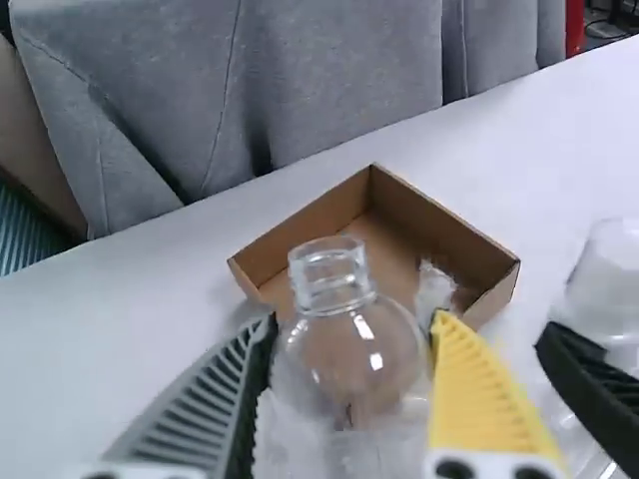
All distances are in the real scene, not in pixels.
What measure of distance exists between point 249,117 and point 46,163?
2.885ft

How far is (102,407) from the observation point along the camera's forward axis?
1.141ft

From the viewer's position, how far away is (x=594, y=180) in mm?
396

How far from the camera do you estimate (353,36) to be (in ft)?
1.390

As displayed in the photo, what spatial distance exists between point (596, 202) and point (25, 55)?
495mm

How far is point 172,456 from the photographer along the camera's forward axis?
7.6 cm

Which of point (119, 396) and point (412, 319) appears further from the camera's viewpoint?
point (119, 396)

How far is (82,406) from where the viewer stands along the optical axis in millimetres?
352

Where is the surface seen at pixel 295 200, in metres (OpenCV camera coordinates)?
(-0.025, -0.042, 0.454)

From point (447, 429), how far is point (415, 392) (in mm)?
28

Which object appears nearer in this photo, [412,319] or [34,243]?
[412,319]

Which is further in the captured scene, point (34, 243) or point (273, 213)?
point (34, 243)

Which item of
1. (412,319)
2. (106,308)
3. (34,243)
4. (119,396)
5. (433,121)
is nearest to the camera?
(412,319)

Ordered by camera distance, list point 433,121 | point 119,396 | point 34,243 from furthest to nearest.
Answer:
point 34,243 > point 433,121 > point 119,396

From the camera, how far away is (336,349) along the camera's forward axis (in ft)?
0.366

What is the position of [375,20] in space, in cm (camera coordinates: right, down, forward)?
(5.2, -20.5, 41.9)

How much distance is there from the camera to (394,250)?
0.384 m

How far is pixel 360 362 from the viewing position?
110 mm

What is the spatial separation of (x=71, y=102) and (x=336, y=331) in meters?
0.401

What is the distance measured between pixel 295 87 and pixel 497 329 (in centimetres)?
28.8

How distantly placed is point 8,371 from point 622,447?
450mm

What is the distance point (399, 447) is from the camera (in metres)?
0.111

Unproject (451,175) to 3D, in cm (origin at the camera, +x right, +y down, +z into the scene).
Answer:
(12.6, -6.3, 43.0)
